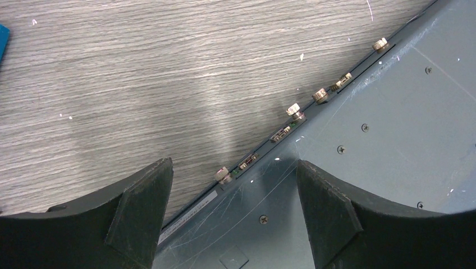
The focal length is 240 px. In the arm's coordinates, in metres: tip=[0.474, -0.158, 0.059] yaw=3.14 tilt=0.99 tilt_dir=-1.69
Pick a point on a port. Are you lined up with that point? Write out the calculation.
Port: at (243, 165)
Going straight down, the gripper lands at: (225, 164)
Offset right in the picture ≈ 0.009 m
Offset up in the picture ≈ 0.000 m
Picture right, in the arm's axes = (cos(yaw), sin(yaw)) = (cos(3.14), sin(3.14)) = (-1.000, 0.002)
Picture up, in the arm's axes = (-sin(yaw), cos(yaw)) = (-0.002, -1.000)
Move = offset right × picture right + offset up × picture up = 0.009 × (-1.000, 0.002) + 0.000 × (-0.002, -1.000) = (-0.009, 0.000) m
Target = tip + move = (0.474, -0.158) + (-0.009, 0.000) = (0.465, -0.158) m
Distance to move = √((-0.009)² + 0.000²) = 0.009 m
Lined up (within 0.02 m)? 0.009 < 0.02, so yes
